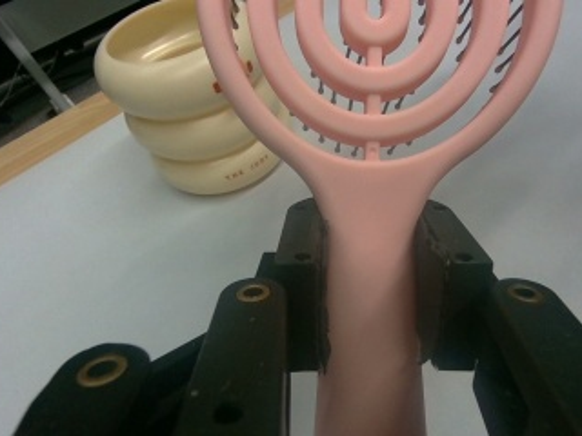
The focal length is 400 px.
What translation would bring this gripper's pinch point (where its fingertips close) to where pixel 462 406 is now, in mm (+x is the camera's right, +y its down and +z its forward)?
(57, 77, 58)

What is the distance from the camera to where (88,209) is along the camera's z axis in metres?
0.306

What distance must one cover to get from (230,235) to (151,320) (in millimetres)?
68

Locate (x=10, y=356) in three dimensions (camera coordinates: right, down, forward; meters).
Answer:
(-0.160, 0.080, 0.242)

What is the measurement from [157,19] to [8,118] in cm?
159.0

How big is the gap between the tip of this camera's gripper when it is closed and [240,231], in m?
0.158

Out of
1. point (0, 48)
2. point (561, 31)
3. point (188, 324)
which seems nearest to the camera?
point (188, 324)

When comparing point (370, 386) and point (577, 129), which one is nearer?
point (370, 386)

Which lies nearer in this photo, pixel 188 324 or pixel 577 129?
pixel 188 324

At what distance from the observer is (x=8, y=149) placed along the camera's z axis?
0.416 metres

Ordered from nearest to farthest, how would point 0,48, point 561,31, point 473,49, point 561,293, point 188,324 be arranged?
point 473,49 < point 561,293 < point 188,324 < point 561,31 < point 0,48

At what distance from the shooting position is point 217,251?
0.255 m

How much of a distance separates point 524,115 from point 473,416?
0.212 m

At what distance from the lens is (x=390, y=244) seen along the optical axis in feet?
0.259

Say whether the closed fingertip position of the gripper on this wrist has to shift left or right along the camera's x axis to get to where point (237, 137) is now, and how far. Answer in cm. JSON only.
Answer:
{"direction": "left", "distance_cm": 5.3}

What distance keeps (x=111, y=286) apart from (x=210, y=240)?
0.065m

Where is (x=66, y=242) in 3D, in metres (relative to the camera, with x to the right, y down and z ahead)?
(-0.155, 0.017, 0.289)

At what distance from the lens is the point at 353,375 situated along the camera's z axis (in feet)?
0.272

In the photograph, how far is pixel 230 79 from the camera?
0.076 m

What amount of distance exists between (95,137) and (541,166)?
356mm

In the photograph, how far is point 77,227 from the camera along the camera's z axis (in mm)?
296

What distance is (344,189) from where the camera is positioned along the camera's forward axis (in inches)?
3.13

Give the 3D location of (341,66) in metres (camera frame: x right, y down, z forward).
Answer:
(0.010, -0.029, 0.075)

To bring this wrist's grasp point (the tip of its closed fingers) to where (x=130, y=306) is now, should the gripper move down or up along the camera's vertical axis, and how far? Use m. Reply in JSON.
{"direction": "down", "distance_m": 0.045}

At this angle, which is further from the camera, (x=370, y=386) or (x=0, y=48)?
(x=0, y=48)

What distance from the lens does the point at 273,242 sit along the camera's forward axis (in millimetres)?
250
